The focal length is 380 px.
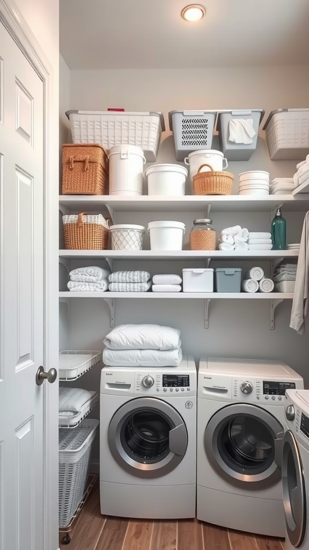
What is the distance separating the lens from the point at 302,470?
1.45 meters

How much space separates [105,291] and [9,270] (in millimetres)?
1125

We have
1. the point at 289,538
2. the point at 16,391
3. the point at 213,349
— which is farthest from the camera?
the point at 213,349

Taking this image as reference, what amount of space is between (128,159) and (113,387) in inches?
53.2

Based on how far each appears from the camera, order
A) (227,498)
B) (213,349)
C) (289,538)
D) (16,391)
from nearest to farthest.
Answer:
(16,391)
(289,538)
(227,498)
(213,349)

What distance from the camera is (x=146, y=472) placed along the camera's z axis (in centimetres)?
216

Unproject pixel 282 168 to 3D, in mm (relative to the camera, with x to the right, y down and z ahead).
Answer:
(886, -734, 2654)

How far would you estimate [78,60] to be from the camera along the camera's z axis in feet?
8.53

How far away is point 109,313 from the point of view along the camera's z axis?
271cm

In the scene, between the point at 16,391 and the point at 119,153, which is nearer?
the point at 16,391

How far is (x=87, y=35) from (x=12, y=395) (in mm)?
2119

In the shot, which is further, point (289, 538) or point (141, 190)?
point (141, 190)

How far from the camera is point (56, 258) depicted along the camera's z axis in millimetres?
1678

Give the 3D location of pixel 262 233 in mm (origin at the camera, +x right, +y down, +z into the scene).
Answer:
(651, -247, 2309)

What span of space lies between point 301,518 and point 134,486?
104cm

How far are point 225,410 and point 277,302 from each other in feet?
2.66

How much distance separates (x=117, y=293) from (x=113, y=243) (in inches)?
12.3

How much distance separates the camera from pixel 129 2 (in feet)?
6.63

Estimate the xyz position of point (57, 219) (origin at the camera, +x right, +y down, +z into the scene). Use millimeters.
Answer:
(-431, -245, 1707)

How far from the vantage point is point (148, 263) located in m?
2.69

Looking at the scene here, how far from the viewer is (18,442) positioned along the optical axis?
1.31m

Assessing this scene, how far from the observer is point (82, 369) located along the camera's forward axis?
219 centimetres

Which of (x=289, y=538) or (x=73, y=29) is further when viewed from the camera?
(x=73, y=29)
